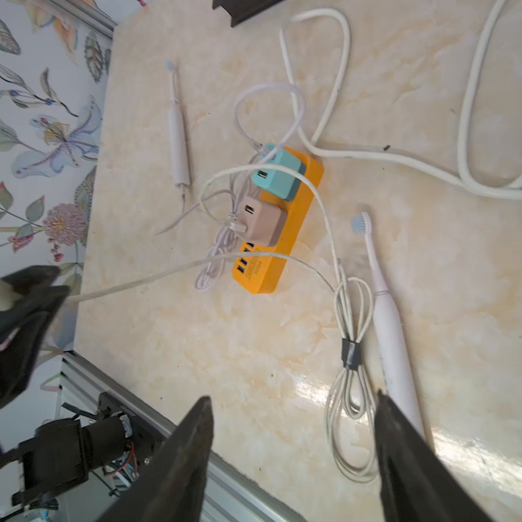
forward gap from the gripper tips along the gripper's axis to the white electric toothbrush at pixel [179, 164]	406 millimetres.
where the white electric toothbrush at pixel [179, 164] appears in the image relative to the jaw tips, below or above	Above.
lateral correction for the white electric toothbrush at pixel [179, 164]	Left.
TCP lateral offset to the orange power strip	Left 43 millimetres.
